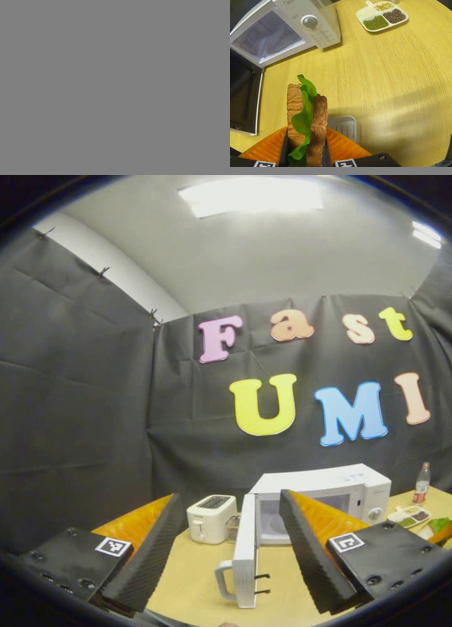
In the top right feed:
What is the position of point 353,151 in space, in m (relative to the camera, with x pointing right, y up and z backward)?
(0.015, -0.063, -0.097)

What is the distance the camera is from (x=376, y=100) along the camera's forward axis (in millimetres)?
281

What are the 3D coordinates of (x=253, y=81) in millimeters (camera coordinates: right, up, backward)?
(-343, 4, -436)

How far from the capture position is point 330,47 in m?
0.417

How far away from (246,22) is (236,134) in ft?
1.704

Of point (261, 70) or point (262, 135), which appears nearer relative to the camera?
point (262, 135)

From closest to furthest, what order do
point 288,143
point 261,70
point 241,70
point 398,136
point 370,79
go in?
1. point 288,143
2. point 398,136
3. point 370,79
4. point 241,70
5. point 261,70

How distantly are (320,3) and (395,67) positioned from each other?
28.0 cm

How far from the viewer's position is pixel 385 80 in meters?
0.292

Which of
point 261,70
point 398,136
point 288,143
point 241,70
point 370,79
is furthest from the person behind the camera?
point 261,70

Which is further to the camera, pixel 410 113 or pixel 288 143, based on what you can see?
pixel 410 113

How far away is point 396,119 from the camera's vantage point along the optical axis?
24.4 centimetres

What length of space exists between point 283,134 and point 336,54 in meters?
0.322

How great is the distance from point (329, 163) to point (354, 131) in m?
0.185

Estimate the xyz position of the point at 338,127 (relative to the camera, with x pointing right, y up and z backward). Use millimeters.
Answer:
(-1, -108, -272)

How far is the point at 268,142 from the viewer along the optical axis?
0.095 meters

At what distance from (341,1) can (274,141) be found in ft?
2.291

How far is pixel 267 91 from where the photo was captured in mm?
438

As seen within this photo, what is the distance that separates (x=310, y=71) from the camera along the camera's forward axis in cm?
40.1

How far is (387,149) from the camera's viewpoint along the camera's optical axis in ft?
0.720

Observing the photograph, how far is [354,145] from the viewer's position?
10.7 centimetres

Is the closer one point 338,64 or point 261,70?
point 338,64

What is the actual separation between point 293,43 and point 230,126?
0.392m
